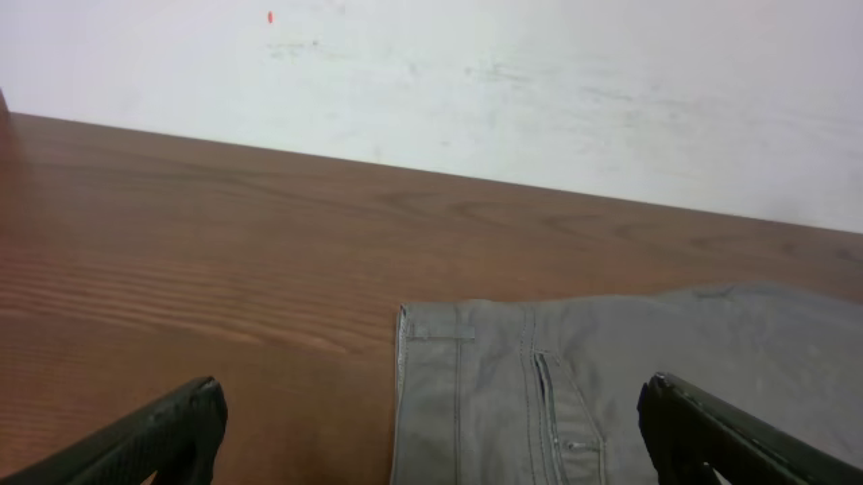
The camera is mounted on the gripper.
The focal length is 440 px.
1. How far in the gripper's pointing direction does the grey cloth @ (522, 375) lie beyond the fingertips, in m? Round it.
0.18 meters more.
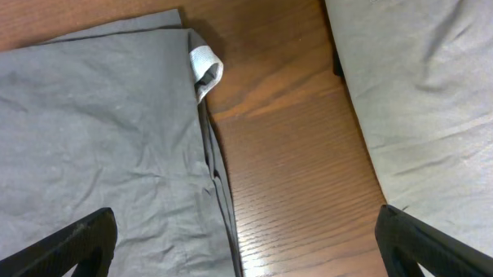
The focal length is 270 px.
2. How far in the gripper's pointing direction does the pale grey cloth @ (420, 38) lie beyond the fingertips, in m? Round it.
0.17 meters more.
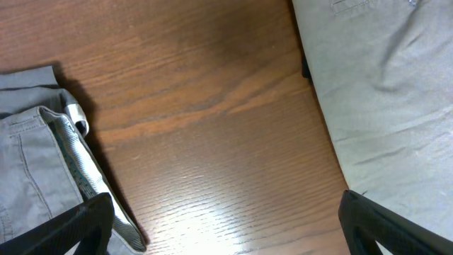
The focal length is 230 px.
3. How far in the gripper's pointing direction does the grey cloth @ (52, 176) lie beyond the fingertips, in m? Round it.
0.15 meters more.
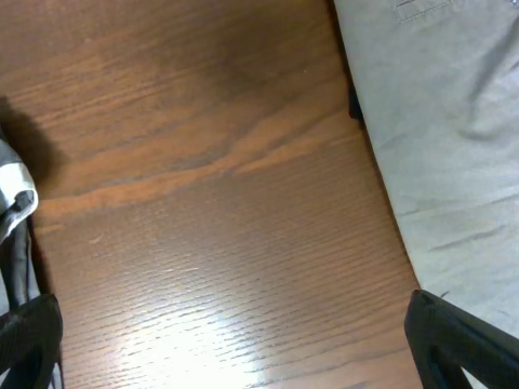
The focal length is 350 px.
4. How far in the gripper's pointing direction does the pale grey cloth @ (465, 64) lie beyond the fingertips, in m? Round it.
0.17 meters more.
